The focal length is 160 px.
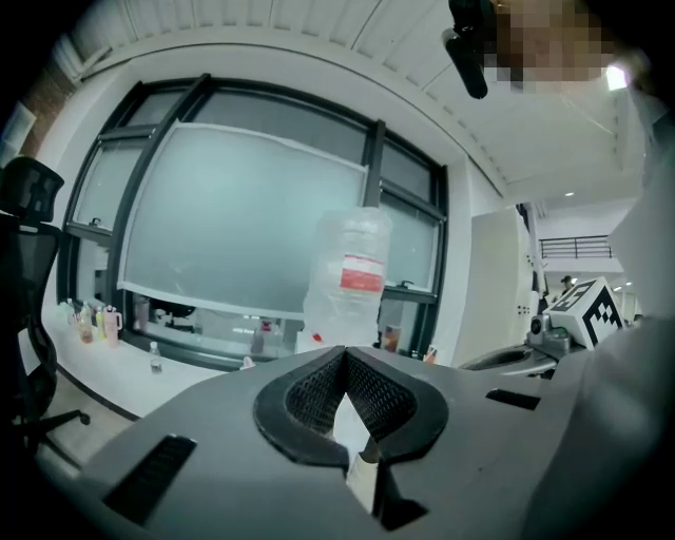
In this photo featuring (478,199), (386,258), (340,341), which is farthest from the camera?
(478,199)

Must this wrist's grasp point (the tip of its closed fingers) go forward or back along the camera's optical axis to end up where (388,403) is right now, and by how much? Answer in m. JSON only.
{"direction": "back", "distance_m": 0.046}

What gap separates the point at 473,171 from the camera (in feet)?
3.976

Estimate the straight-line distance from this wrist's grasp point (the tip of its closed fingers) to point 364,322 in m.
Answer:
0.408

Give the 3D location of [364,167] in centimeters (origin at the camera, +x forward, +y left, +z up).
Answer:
(113.1, -19.4, 80.6)

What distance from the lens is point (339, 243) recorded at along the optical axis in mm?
464

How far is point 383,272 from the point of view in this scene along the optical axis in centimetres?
51.6

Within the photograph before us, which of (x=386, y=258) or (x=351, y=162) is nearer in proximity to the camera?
(x=386, y=258)

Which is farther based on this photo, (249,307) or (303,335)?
(249,307)

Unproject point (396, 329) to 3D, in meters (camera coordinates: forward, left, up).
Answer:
(1.552, -0.585, -0.638)

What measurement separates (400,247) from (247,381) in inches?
52.19

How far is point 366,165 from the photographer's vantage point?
1143mm

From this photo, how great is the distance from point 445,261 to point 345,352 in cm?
157.9

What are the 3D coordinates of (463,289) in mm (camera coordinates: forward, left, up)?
(1124, -1025, -174)

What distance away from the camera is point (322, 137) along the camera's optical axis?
105.5 cm

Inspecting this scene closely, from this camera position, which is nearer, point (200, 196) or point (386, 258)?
point (386, 258)

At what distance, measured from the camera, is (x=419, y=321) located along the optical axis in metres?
1.463

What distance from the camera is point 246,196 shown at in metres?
0.860

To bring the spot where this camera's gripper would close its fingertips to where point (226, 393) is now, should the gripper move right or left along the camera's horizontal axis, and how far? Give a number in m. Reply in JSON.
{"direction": "left", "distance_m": 0.055}

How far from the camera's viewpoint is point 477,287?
3.333 feet

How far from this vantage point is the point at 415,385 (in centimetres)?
5.7

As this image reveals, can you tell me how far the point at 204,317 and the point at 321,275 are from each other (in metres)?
0.995

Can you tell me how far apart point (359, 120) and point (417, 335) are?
6.914 feet

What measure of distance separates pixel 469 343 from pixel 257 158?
6.688ft

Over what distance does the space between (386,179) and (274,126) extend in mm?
960

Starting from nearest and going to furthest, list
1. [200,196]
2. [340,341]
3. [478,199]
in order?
[340,341] → [200,196] → [478,199]

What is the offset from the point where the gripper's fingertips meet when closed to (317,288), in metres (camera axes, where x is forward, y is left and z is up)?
(0.366, 0.074, -0.007)
